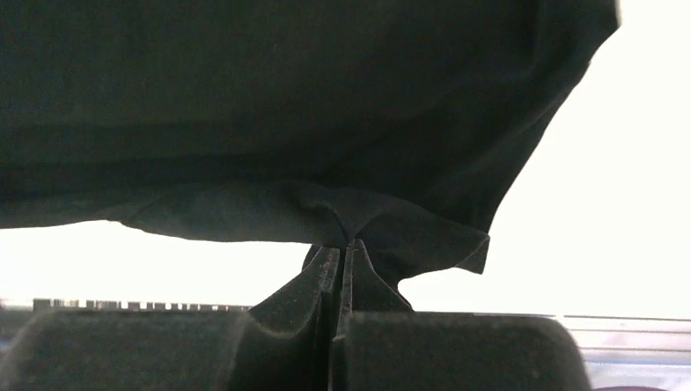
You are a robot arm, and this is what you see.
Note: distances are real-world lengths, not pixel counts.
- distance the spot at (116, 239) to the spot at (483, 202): 281 mm
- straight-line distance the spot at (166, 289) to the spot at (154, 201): 114 mm
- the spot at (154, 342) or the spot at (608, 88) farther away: the spot at (608, 88)
